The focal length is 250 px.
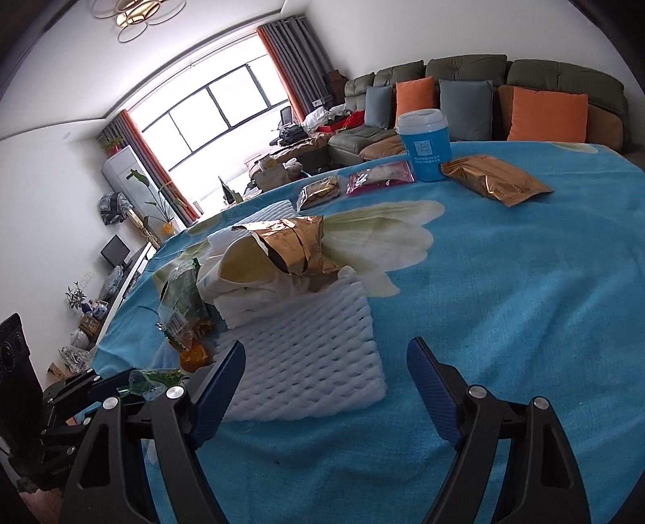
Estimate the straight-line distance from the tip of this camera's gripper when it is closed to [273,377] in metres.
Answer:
0.043

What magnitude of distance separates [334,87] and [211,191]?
120.53 inches

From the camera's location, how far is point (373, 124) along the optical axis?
1.835m

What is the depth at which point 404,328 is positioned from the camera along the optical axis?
13.8 centimetres

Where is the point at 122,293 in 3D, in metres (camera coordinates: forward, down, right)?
(1.730, 0.131, -1.872)

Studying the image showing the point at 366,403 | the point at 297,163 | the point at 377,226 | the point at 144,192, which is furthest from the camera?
the point at 144,192

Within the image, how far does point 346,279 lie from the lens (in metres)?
0.171

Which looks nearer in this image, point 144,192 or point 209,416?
point 209,416

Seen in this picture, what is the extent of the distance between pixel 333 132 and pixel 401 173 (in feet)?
7.729

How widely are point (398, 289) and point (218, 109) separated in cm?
543.9

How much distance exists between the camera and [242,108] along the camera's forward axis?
3.961 meters

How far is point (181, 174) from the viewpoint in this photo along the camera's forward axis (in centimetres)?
415.9

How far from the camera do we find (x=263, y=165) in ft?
5.604

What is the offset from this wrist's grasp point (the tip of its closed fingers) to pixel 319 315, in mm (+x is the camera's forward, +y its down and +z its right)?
(30, -13, -5)

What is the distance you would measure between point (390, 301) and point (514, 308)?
0.081m

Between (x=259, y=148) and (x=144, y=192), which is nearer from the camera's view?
(x=144, y=192)

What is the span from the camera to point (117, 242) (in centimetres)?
217.6

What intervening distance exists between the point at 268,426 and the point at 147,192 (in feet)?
12.259

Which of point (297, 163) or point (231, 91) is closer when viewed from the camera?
point (297, 163)

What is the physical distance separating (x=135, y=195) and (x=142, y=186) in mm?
158

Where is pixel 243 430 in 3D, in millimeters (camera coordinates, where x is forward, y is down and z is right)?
(125, 93, -49)

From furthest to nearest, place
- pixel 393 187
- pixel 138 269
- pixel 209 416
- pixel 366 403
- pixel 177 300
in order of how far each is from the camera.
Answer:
pixel 138 269
pixel 393 187
pixel 177 300
pixel 366 403
pixel 209 416

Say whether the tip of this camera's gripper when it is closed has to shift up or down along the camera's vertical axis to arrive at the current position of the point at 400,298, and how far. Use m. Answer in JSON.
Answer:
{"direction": "up", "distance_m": 0.024}

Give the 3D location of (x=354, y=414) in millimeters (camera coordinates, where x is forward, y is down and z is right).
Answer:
(112, 69, 15)

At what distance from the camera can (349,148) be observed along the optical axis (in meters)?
1.723

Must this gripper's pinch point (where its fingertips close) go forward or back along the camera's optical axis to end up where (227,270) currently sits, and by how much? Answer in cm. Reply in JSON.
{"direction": "forward", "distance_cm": 2.9}

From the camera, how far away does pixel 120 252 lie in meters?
2.189
